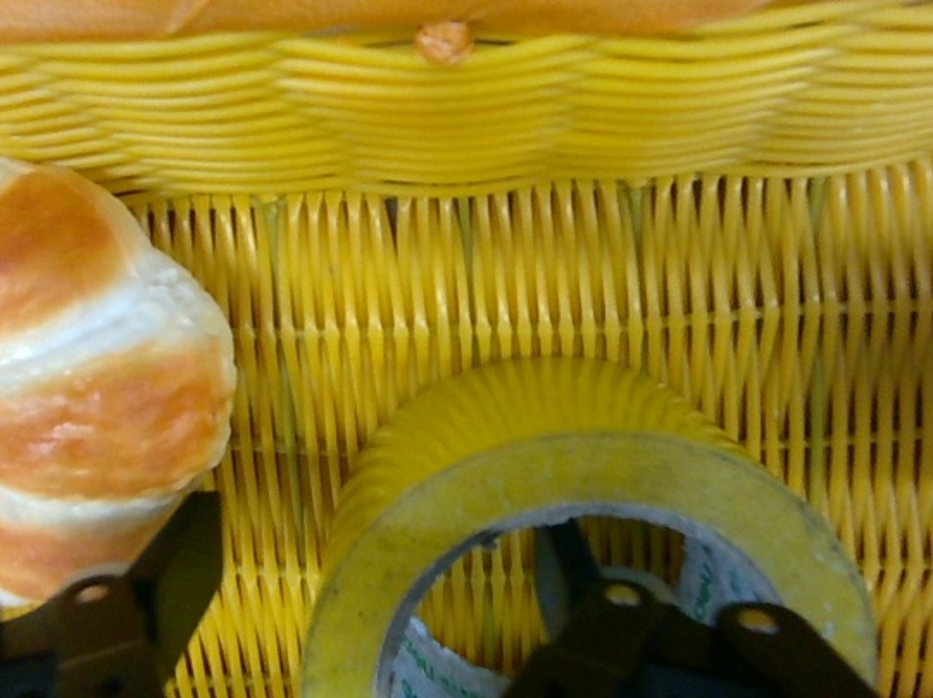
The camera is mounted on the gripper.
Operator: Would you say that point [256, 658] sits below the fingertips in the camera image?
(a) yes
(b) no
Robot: (a)
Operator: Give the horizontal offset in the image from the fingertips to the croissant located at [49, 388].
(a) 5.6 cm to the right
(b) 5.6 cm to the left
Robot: (b)
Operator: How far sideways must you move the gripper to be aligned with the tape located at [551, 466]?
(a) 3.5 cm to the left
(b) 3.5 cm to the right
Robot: (b)
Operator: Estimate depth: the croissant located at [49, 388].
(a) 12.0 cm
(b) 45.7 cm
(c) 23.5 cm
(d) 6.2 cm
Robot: (a)
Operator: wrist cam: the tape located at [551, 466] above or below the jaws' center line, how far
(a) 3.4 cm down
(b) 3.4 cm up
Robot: (b)
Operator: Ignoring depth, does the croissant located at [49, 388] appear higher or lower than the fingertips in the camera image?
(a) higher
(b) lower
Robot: (a)
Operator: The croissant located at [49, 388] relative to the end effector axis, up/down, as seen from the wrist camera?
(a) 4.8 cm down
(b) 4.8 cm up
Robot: (b)
